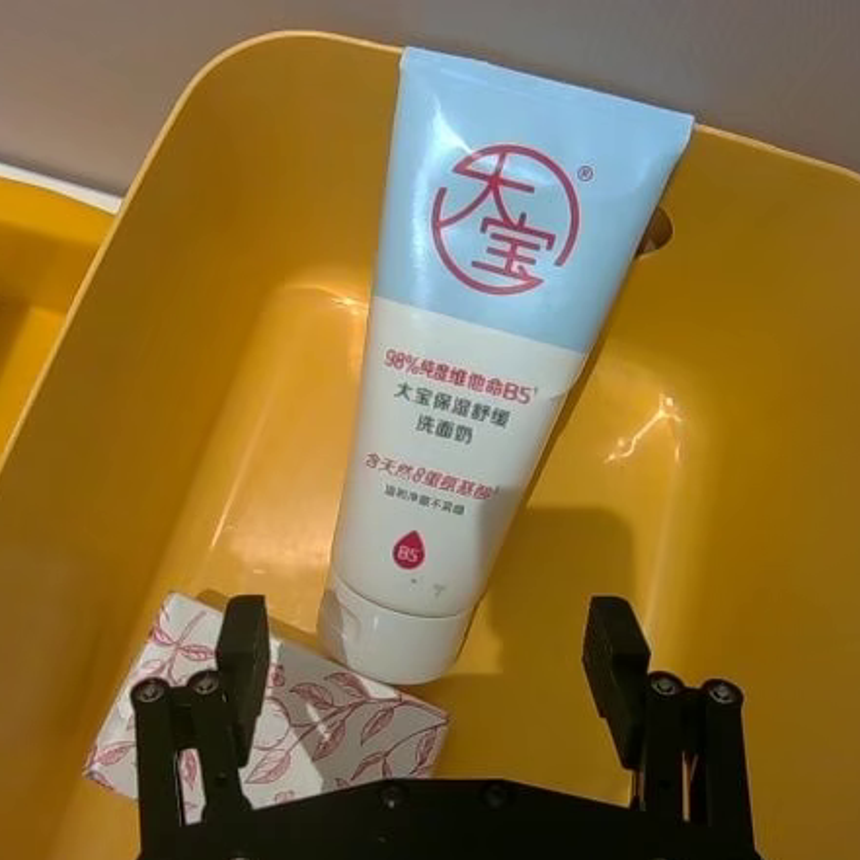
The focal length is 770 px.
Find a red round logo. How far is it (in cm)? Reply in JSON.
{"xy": [488, 234], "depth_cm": 18.9}
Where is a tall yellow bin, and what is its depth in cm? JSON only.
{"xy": [736, 478], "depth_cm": 26.9}
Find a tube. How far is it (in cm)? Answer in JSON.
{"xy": [449, 428], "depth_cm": 20.9}
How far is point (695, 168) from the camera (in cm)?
20.8
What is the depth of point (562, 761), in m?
0.28
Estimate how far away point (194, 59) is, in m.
0.24
